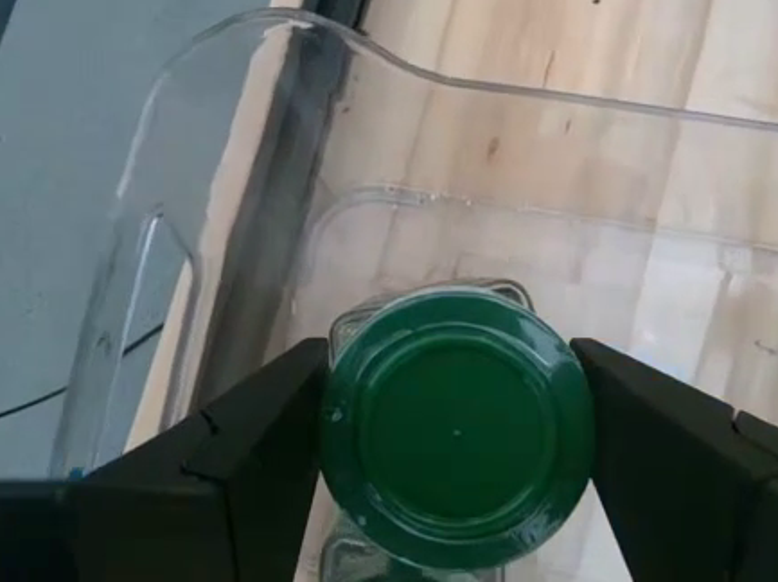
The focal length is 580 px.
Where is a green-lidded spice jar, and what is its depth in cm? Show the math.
Location: (457, 421)
Edges: (322, 427), (593, 427)
Span in pixels = 593 - 322 = 271 px
Actual span ≈ 4.2 cm
Distance from the camera = focal length · actual span / span in pixels = 580 · 4.2 / 271 = 9.0 cm
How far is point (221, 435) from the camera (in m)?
0.068
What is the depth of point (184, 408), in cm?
20.3
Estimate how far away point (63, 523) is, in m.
0.036
